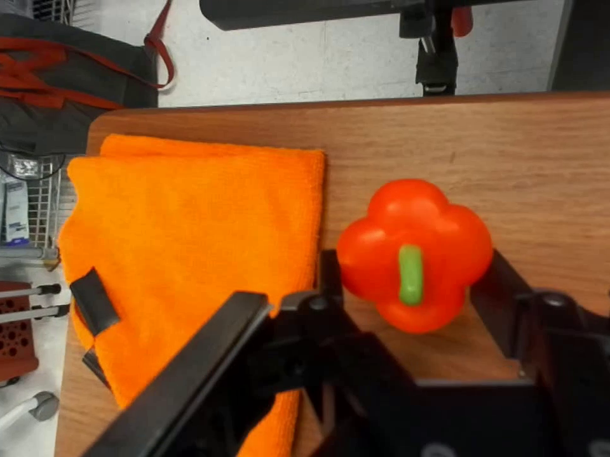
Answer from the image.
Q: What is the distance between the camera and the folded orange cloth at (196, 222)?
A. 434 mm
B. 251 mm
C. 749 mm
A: B
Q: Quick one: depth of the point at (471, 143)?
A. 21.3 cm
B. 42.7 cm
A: A
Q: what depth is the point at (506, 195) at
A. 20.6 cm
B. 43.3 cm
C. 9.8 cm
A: A
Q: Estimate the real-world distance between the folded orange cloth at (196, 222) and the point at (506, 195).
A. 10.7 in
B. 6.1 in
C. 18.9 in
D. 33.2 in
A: B
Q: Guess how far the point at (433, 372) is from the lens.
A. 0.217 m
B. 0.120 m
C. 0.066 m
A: A
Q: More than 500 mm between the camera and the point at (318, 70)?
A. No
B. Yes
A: B
